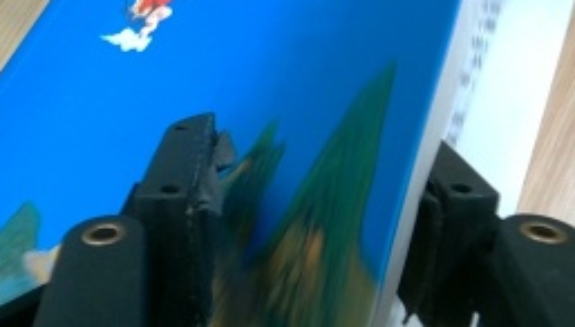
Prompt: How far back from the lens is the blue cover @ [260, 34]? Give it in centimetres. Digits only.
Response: 14.5

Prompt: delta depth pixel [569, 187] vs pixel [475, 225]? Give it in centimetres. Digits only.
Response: 6.8

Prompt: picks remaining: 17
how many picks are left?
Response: There are 17 picks left.

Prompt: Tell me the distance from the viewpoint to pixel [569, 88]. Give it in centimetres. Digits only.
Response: 15.8

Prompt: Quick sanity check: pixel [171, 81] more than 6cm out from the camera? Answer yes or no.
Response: Yes.

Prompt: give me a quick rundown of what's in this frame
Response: A black two-fingered gripper is positioned around what looks like a blue illustrated book or box, with green pointed shapes and a small red and white figure on it. Some white printed material sits next to it on a light wood-look surface. Parts of the image are a bit blurry.

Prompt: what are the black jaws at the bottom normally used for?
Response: They're used for gripping and holding objects.

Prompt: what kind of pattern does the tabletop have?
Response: It has a light wood-grain pattern.

